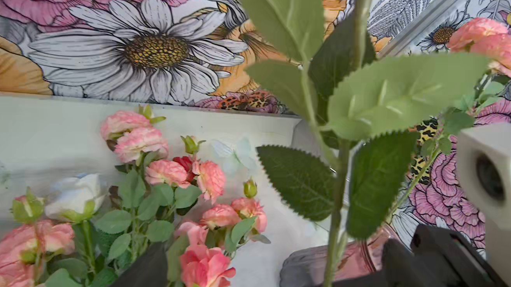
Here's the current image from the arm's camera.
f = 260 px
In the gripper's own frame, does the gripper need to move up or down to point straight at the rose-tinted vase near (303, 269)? Down
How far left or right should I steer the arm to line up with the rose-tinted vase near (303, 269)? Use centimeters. 4.4 cm to the right
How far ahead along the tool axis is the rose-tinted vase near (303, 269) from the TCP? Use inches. Around 9.1 in
